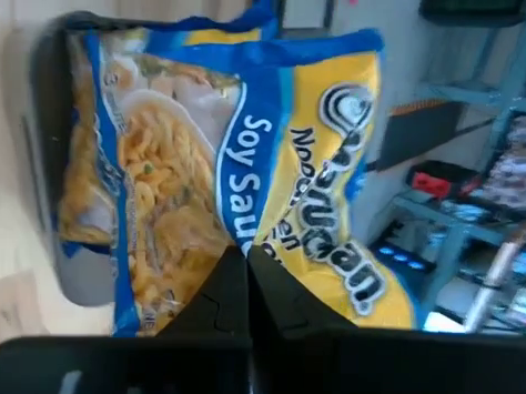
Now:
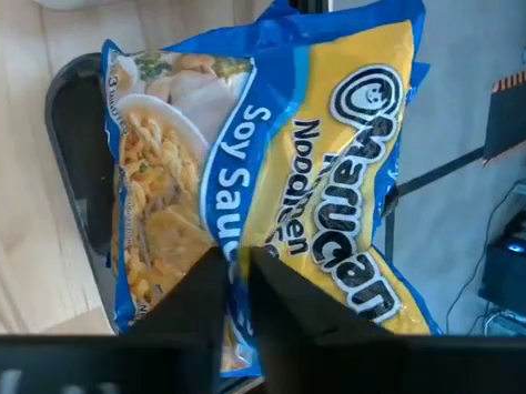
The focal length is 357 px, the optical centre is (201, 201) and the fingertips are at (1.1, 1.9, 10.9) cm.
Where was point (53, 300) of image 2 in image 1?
out of view
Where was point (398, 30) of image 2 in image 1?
[366, 58]
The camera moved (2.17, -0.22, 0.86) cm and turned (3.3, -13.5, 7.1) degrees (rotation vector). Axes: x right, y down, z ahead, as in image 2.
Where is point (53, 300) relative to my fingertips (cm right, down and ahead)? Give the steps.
Same point in image 1: out of view, so can't triangulate
Depth ~ 23.0 cm
Right of the camera = (x - centre x) * depth / focal length = (53 - 201) * 23.0 / 357 = -9.5 cm
Down from the camera = (y - centre y) * depth / focal length = (300 - 201) * 23.0 / 357 = 6.4 cm
From the fingertips = (right, down, depth) - fingertips = (-9.5, 6.4, 23.0) - (1.1, 1.9, 10.9) = (-10.6, 4.5, 12.1) cm
Between the fingers? no
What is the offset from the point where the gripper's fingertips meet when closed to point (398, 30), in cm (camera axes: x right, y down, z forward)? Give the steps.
Same point in image 1: (366, 58)
Lens distortion: small
Without the rotation = (366, 58) rotated by (-3.3, 13.5, -7.1) degrees = (455, 36)
Parallax in x = 455 - 398 = 57 px
Pixels from centre = 455 - 201 = 254 px
Depth = (focal length * move right - pixels from centre * move ahead) / parallax = (357 * 2.17 - 254 * 0.86) / 57 = (774.69 - 218.44) / 57 = 556.25 / 57 = 9.8 cm
Right of the camera = (x - centre x) * depth / focal length = (398 - 201) * 9.8 / 357 = 5.4 cm
Down from the camera = (y - centre y) * depth / focal length = (30 - 201) * 9.8 / 357 = -4.7 cm
From the fingertips = (right, down, depth) - fingertips = (5.4, -4.7, 9.8) - (1.1, 1.9, 10.9) = (4.3, -6.6, -1.1) cm
Between the fingers? no
